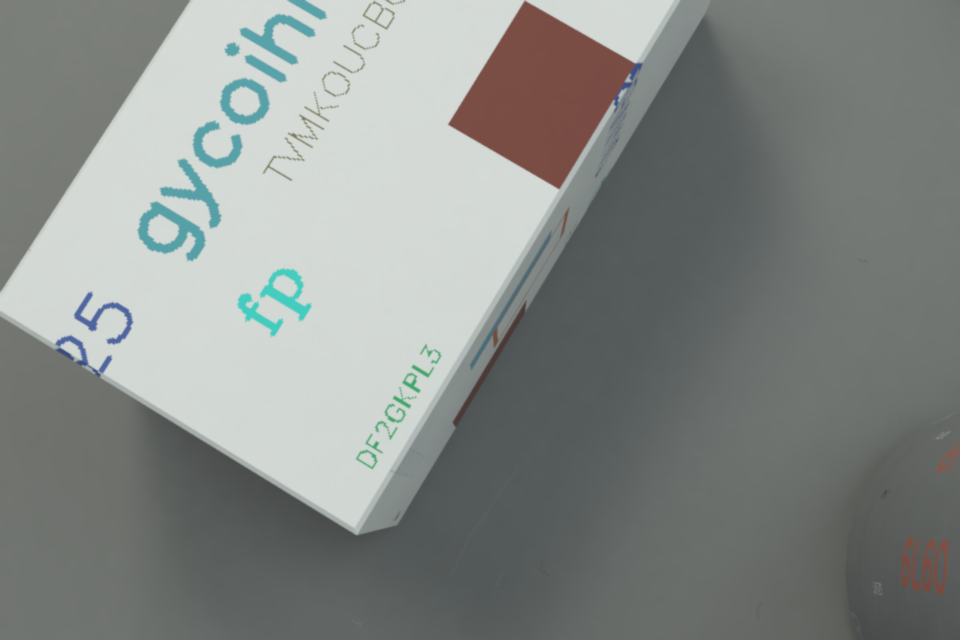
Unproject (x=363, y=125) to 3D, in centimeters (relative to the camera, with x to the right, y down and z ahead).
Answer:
(-1.9, -3.1, 21.5)

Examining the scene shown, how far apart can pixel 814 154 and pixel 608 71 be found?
0.097 m

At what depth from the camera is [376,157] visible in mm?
215

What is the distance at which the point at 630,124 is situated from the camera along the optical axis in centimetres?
27.3

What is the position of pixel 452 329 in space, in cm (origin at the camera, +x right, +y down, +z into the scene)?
(-0.4, 0.1, 21.1)

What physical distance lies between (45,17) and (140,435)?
0.318 ft

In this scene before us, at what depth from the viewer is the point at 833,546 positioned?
0.938ft

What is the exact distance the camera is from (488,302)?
0.694 ft

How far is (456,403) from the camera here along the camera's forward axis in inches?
9.89

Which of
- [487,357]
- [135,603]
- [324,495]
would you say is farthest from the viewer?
[135,603]

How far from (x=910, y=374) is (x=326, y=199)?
0.143 metres

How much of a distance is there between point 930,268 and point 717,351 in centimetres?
5.0

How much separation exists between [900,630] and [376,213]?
121 mm

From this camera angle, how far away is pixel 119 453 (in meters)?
0.291

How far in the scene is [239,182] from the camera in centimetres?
21.5

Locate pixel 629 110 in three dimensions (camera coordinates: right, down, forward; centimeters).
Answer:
(2.7, -3.8, 24.9)

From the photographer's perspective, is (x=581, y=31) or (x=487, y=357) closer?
(x=581, y=31)

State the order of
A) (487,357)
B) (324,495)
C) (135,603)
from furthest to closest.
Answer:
1. (135,603)
2. (487,357)
3. (324,495)

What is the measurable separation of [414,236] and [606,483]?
97mm

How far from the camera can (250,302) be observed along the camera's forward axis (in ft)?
0.696

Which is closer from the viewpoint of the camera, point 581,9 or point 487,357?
point 581,9

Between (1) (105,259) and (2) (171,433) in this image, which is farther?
(2) (171,433)

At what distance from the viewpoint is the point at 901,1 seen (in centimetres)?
30.1
